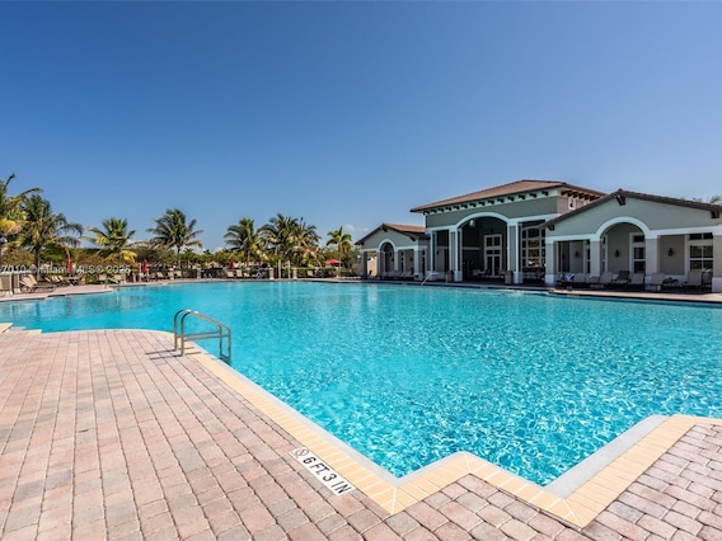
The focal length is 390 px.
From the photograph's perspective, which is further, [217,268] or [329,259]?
[329,259]

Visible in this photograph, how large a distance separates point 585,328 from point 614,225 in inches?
510

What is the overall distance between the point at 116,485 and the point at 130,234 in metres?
39.6

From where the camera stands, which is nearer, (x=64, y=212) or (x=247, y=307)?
(x=247, y=307)

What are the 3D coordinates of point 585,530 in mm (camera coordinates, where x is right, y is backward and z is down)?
(1321, -2231, 1531)

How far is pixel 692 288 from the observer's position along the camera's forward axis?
16.9m

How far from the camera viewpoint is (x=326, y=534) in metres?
2.26

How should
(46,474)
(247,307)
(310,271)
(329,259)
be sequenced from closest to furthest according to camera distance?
(46,474)
(247,307)
(310,271)
(329,259)

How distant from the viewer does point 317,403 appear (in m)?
5.85

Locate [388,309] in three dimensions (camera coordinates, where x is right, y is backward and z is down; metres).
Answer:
(1.11, -15.60, 1.57)

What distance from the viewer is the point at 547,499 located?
255cm

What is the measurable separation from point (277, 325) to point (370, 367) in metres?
5.76

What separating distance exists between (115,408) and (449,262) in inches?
1105

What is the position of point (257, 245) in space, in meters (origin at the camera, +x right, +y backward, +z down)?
(-10.92, -41.40, -2.61)

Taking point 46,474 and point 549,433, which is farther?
point 549,433

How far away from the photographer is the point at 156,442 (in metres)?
3.58

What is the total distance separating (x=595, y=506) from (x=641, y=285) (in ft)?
65.0

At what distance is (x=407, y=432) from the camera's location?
4770 mm

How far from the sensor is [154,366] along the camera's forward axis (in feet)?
20.6

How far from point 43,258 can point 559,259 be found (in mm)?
43610

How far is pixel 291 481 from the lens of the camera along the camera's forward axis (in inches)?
112

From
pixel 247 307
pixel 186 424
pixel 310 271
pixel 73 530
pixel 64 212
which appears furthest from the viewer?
pixel 310 271

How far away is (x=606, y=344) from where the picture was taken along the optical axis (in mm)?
8611
